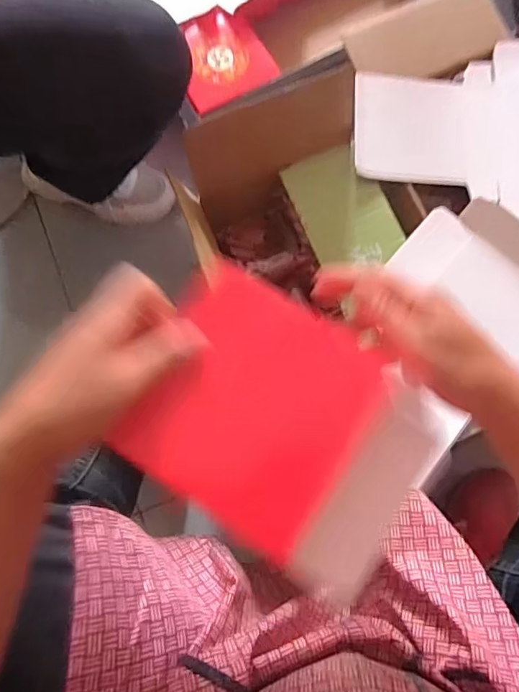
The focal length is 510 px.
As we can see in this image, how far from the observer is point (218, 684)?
371 millimetres

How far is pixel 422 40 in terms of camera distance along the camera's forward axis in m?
0.675

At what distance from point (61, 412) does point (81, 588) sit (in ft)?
0.552

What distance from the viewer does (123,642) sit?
361 mm

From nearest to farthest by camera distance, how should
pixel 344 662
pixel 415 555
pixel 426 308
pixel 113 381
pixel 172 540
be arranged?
pixel 113 381 → pixel 426 308 → pixel 344 662 → pixel 415 555 → pixel 172 540

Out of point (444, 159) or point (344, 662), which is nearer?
point (344, 662)

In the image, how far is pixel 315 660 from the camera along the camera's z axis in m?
0.397

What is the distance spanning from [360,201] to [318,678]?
0.494 metres

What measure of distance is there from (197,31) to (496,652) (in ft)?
2.650

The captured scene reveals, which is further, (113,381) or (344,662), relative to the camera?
(344,662)

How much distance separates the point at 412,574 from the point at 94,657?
26.9 cm

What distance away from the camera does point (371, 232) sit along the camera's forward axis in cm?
61.2

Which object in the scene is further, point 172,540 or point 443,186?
point 443,186

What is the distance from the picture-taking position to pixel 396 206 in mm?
617

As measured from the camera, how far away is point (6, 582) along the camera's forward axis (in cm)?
26.9

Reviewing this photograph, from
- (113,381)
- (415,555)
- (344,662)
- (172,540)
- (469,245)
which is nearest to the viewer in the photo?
(113,381)

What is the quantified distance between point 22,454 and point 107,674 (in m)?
0.195

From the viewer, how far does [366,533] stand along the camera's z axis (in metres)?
0.312

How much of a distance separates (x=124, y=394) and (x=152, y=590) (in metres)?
0.213

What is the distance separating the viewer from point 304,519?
28.6 centimetres

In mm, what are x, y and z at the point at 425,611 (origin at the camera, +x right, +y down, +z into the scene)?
(145, 233, 445)

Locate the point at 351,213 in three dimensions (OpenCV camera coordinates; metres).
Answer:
(0.112, -0.162, 0.617)

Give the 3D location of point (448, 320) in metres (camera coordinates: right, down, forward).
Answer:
(0.117, -0.016, 0.314)
